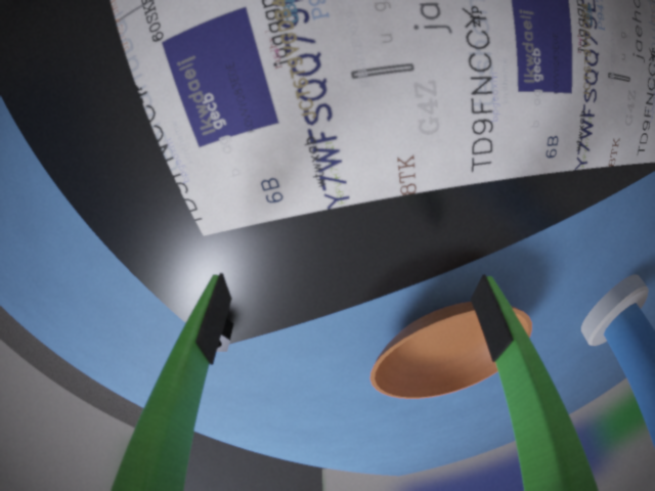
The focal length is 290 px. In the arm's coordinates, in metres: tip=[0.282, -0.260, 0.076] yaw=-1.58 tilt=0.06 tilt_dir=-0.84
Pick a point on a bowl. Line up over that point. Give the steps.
Bowl: at (437, 355)
Spot straight below the gripper: (350, 248)
Error right in the picture ≈ 0.073 m
Error up in the picture ≈ -0.102 m
Picture right, in the arm's axes = (cos(yaw), sin(yaw)) = (cos(-1.58), sin(-1.58)) = (-0.009, -1.000)
Picture up, in the arm's axes = (-sin(yaw), cos(yaw)) = (1.000, -0.009)
Move = error right × picture right + error up × picture up = 0.073 × (-0.009, -1.000) + (-0.102) × (1.000, -0.009) = (-0.103, -0.072) m
Goal = tip + move = (0.282, -0.260) + (-0.103, -0.072) = (0.179, -0.332) m
Distance to move = √((-0.103)² + (-0.072)²) = 0.126 m
Lined up already (within 0.02 m)? 0.126 ≥ 0.02, so no
